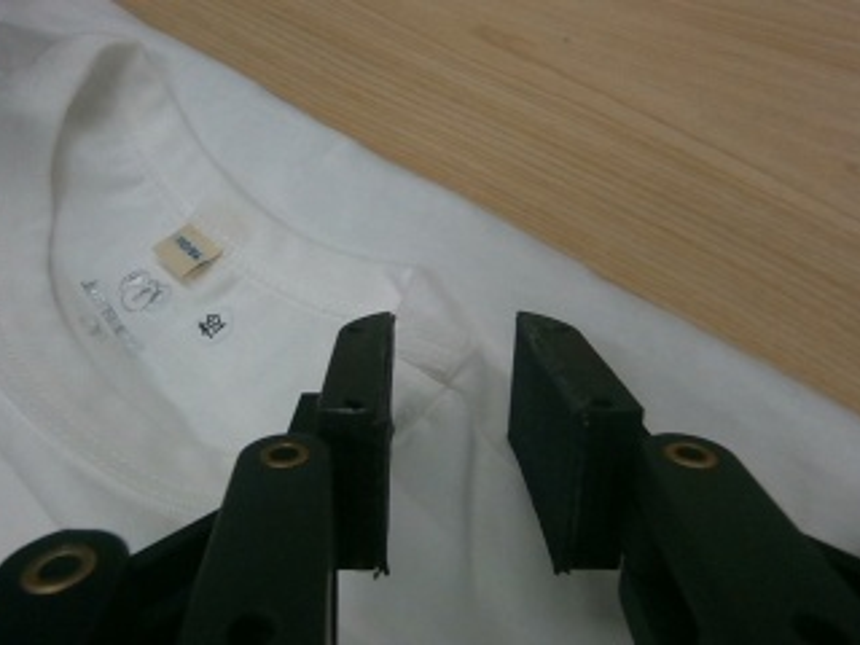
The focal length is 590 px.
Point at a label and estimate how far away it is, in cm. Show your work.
Position in the image: (186, 251)
Endpoints: (168, 267), (205, 236)
Apparent size = sqrt((205 - 168)^2 + (267 - 236)^2) = 48 px
Actual size: about 1.2 cm
Depth = focal length * actual size / apparent size = 590 * 1.2 / 48 = 14.8 cm
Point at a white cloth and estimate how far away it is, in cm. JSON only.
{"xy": [22, 173], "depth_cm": 16.7}
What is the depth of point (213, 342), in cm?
13.2
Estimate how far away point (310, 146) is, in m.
0.17
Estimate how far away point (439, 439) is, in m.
0.10
